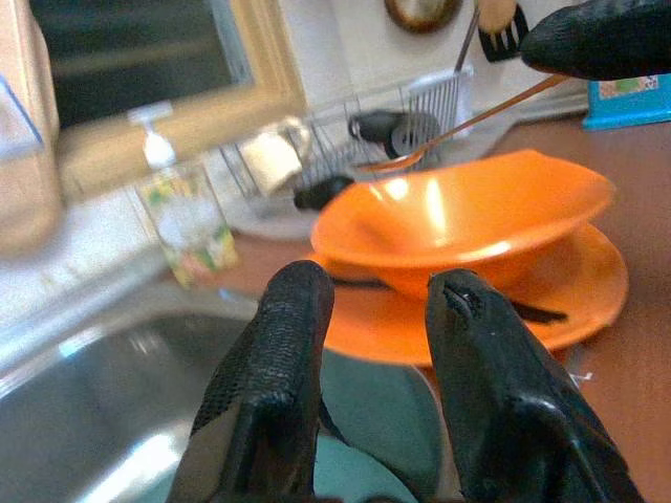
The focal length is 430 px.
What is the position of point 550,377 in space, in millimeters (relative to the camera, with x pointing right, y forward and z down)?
(31, 62, 18)

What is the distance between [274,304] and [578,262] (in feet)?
0.846

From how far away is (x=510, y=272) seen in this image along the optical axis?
0.243 metres

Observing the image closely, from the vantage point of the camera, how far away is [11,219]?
0.417 m

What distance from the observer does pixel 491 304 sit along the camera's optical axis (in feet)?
0.257

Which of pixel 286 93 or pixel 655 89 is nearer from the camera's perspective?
pixel 655 89

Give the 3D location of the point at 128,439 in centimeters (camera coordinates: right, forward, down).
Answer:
(-20.8, 41.8, 18.5)

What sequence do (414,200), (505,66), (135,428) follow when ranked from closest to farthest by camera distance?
(414,200)
(135,428)
(505,66)

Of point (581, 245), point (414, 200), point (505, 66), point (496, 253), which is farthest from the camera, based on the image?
point (505, 66)

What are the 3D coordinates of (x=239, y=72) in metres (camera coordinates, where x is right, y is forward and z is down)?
(-0.176, 0.752, -0.320)

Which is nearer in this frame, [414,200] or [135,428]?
[414,200]

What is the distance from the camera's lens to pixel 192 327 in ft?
1.328

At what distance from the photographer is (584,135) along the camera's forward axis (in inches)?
22.51

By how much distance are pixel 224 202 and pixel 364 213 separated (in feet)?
1.120

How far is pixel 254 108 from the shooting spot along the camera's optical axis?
0.700 metres

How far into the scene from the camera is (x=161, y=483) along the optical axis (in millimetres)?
321

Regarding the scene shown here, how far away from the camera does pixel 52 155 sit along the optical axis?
0.457 meters

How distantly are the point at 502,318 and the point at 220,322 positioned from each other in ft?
1.124

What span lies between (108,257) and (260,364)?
51.5 cm

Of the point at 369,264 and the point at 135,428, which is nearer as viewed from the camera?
the point at 369,264

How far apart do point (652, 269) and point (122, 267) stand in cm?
51.5

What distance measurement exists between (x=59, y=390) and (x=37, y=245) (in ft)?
0.519

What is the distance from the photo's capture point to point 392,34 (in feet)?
2.649
